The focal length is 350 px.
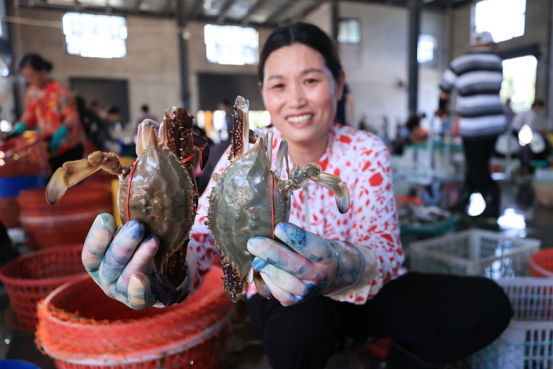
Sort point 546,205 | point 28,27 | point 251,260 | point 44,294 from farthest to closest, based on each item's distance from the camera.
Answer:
point 28,27
point 546,205
point 44,294
point 251,260

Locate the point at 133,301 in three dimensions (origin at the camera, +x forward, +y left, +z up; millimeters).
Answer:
(713, 292, -239)

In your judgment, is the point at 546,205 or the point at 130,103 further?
the point at 130,103

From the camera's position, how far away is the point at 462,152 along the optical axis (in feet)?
22.7

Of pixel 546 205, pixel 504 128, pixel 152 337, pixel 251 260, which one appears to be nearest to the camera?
pixel 251 260

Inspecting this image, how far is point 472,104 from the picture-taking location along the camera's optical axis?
3.13 meters

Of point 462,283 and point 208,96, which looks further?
point 208,96

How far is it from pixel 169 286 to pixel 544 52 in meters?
15.0

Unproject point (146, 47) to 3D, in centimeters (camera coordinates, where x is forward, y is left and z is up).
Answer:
(1324, 493, 518)

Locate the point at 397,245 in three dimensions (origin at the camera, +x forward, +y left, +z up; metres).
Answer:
(1.09, -0.38, -0.19)

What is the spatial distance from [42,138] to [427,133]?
9706 mm

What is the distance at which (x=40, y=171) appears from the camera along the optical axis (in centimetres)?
279

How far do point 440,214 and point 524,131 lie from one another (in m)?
4.90

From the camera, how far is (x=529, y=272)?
6.20ft

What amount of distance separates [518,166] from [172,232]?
840 cm

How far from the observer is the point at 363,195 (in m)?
1.15

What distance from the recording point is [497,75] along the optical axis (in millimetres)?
3055

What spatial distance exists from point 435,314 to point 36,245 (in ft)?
8.32

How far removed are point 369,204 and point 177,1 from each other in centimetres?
1185

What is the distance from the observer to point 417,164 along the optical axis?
7.71 metres

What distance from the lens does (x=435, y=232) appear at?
286cm

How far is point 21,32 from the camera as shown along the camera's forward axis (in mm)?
11461

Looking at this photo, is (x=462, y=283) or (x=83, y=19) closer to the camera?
(x=462, y=283)
